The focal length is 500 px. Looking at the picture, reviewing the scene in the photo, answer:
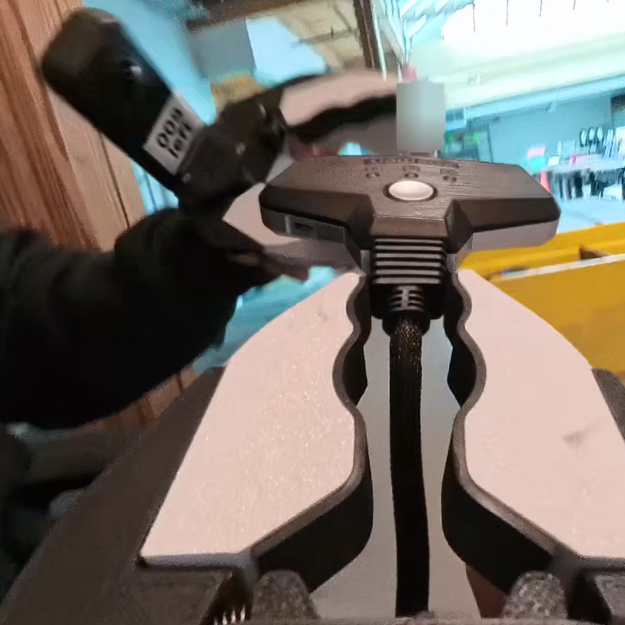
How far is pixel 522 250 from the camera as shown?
0.554 meters

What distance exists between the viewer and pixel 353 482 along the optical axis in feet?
0.238

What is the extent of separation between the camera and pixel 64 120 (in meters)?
0.900

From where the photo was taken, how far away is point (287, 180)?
0.169 meters

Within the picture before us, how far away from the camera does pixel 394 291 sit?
13.0 centimetres

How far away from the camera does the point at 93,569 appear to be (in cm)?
6.8

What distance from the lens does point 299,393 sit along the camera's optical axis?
9.0cm

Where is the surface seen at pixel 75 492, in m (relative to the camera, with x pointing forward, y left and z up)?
(0.554, 0.223, -0.178)

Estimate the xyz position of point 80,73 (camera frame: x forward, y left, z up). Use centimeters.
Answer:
(24.9, 9.8, 10.6)

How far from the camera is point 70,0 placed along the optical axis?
952 millimetres

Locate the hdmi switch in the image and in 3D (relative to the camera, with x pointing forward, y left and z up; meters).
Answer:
(409, 206), at (0.151, -0.031, 0.033)
